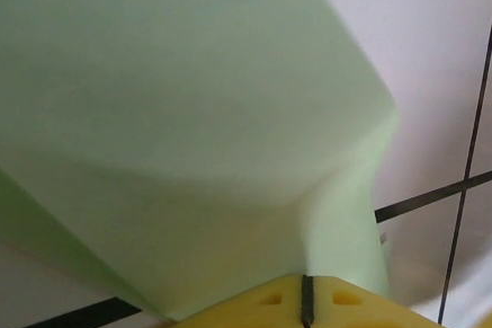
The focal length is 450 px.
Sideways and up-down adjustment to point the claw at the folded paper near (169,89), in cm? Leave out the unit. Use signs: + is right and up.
-2.0, 5.0
